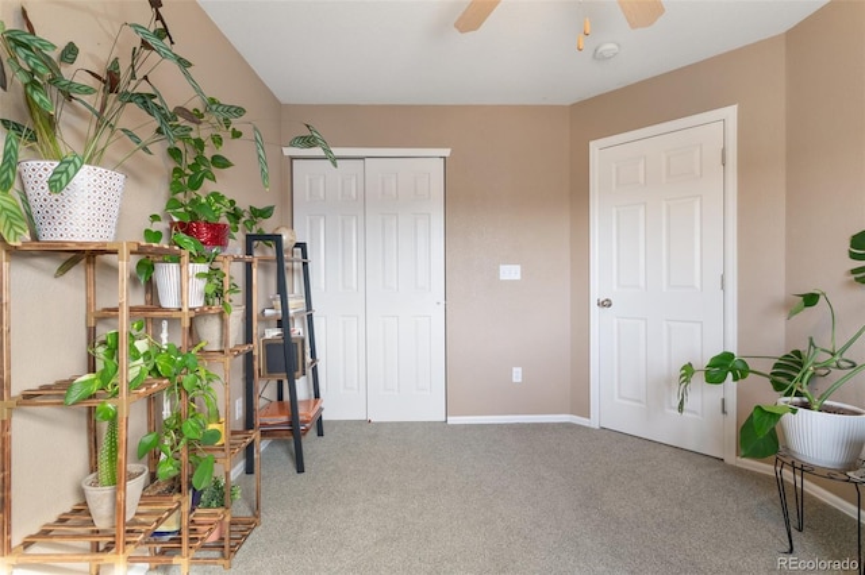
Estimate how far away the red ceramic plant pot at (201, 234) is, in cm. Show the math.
Edges: (170, 227), (229, 231)
Physical size ≈ 23.8 cm
Apparent size = √((229 − 170)² + (231 − 227)²) = 59 px
Focal length ≈ 380 px
Distance = focal length × physical size / apparent size = 380 × 23.8 / 59 = 153.3 cm
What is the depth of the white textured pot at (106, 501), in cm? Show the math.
Edges: (81, 487), (147, 471)
Physical size ≈ 18.4 cm
Apparent size = √((147 − 81)² + (487 − 471)²) = 68 px
Distance = focal length × physical size / apparent size = 380 × 18.4 / 68 = 102.8 cm
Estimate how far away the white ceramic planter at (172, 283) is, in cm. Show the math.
Edges: (153, 281), (206, 281)
Physical size ≈ 18.5 cm
Apparent size = 206 − 153 = 53 px
Distance = focal length × physical size / apparent size = 380 × 18.5 / 53 = 132.6 cm
